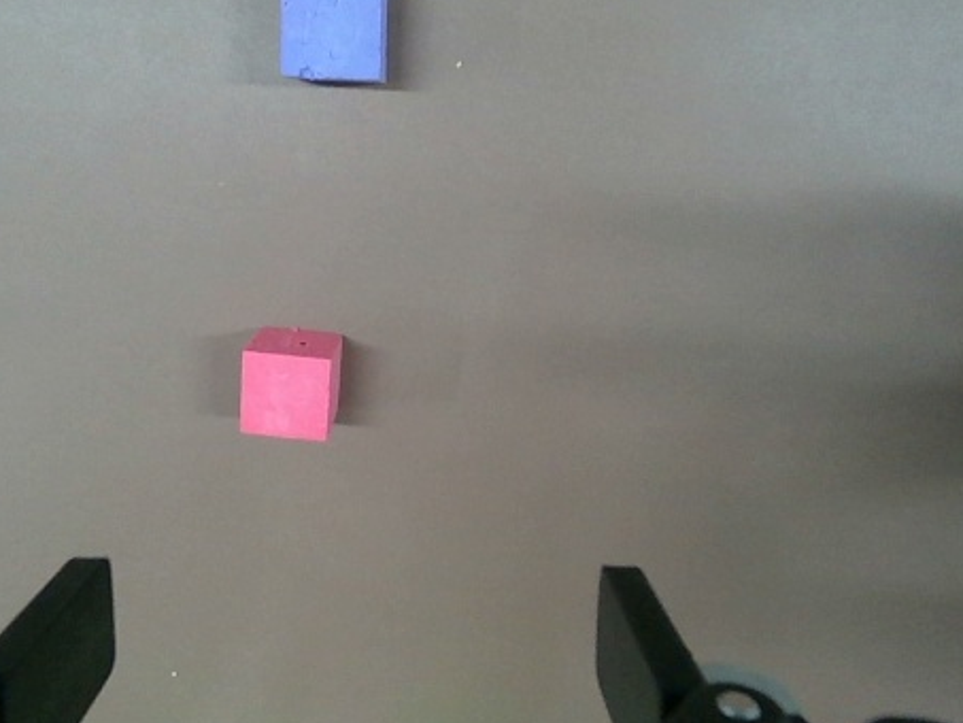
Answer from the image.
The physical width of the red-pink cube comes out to 64 mm.
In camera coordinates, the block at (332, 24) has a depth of 498 mm.
